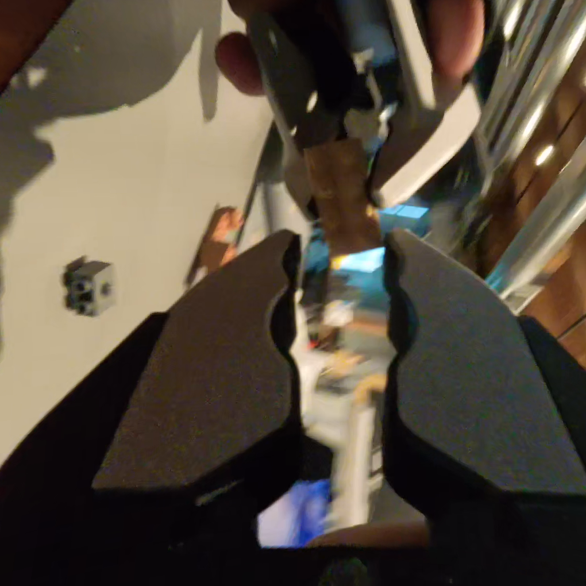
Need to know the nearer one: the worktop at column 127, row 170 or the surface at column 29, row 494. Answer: surface at column 29, row 494
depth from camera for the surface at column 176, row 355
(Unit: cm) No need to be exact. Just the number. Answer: 9
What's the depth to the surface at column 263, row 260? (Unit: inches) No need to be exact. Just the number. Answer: 4
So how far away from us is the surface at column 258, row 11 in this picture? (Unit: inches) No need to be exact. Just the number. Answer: 6
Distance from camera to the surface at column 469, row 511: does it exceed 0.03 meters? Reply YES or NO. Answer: YES
